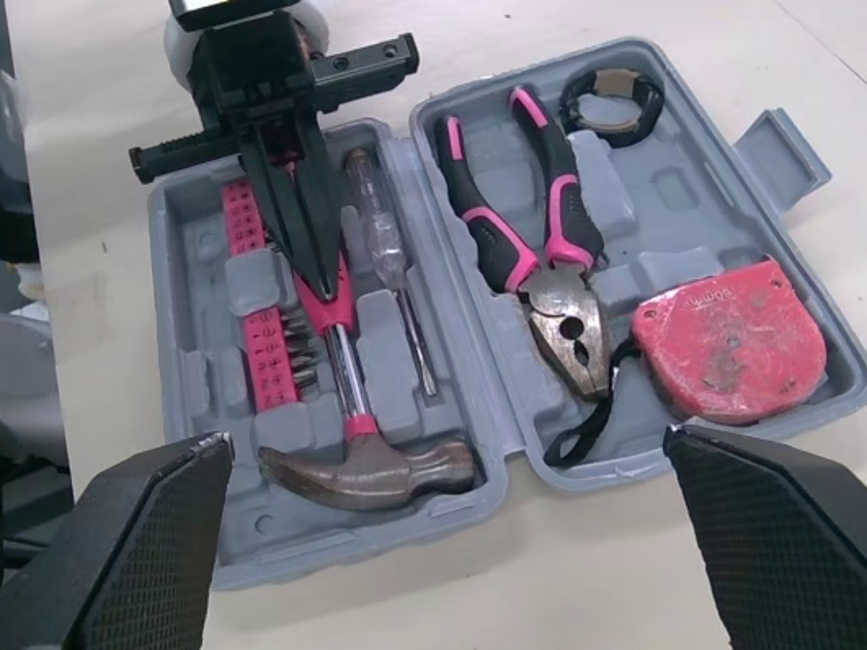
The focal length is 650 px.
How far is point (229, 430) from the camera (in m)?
0.25
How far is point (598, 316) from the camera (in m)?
0.24
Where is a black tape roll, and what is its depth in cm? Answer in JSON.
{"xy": [609, 100], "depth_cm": 30.1}
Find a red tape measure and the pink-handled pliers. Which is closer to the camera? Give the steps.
Red tape measure: at (724, 345), depth ≈ 23.1 cm
Pink-handled pliers: at (549, 247), depth ≈ 25.5 cm
Comparison: 23.1 < 25.5
Answer: red tape measure
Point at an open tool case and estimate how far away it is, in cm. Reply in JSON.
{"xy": [198, 394], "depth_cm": 25.8}
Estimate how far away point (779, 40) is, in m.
0.32
